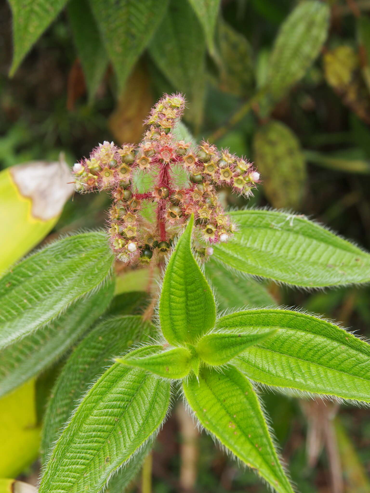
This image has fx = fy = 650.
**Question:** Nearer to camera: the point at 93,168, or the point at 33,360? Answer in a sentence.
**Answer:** From the camera's viewpoint, the closer of the point at 93,168 and the point at 33,360 is the point at 93,168.

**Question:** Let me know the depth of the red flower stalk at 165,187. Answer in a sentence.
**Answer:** From the lens, the red flower stalk at 165,187 is about 197 mm away.

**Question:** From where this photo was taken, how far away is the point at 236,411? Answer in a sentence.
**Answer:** From the viewpoint of this photo, the point at 236,411 is 181 mm away.

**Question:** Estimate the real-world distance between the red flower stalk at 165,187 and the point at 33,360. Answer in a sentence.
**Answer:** The Euclidean distance from the red flower stalk at 165,187 to the point at 33,360 measures 86 mm.

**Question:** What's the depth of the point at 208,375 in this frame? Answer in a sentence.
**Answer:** In camera coordinates, the point at 208,375 has a depth of 197 mm.

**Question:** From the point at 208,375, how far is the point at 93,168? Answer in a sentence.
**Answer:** The point at 208,375 and the point at 93,168 sit about 72 mm from each other.

